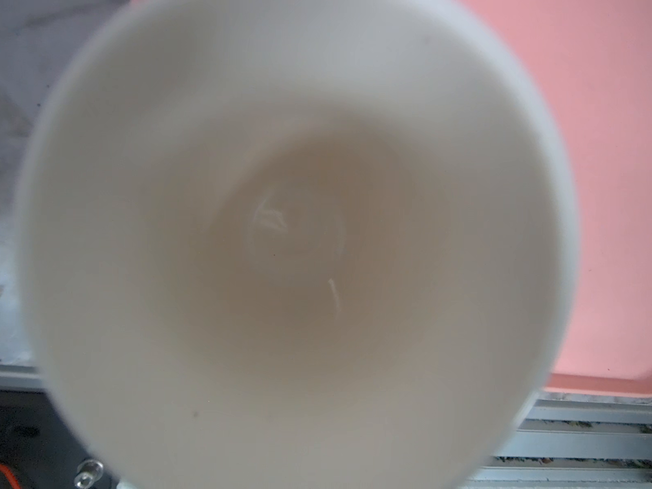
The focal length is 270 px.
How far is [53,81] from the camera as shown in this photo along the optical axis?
127 millimetres

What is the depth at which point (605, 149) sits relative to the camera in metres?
0.191

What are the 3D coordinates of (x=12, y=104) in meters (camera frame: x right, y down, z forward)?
(-0.153, -0.064, 0.124)

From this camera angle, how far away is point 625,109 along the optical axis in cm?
19.0

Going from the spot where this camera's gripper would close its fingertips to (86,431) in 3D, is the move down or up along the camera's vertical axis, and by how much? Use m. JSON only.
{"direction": "up", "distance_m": 0.035}

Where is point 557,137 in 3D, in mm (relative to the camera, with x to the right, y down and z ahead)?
(126, -55, 165)

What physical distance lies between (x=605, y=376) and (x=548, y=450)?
6.6 cm

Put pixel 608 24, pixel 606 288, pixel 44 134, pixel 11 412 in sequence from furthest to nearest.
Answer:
1. pixel 606 288
2. pixel 608 24
3. pixel 11 412
4. pixel 44 134

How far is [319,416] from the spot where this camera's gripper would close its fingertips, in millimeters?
47

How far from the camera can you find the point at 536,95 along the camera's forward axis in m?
0.145

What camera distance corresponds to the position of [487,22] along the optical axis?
165mm

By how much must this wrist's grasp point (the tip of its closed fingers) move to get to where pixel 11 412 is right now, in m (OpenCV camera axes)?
(-0.158, 0.027, 0.036)

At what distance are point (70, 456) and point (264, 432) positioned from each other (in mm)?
182

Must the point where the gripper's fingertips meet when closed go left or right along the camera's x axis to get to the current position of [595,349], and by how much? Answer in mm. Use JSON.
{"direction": "right", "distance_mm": 200}

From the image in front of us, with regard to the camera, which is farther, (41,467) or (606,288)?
(606,288)

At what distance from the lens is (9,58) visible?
0.401 ft

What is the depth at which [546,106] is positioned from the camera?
0.553 ft

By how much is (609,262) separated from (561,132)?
0.091 m

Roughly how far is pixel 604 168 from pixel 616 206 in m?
0.026

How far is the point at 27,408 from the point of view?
0.426ft

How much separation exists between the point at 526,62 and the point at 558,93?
2.7 cm

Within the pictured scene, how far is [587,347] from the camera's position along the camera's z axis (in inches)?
8.19

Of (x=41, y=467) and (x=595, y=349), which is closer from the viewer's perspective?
(x=41, y=467)

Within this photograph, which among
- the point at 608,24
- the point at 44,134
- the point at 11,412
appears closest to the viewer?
the point at 44,134

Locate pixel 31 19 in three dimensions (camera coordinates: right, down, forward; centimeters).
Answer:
(-13.9, -9.9, 12.3)

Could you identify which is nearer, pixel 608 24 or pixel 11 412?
pixel 11 412

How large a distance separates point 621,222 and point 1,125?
1.193ft
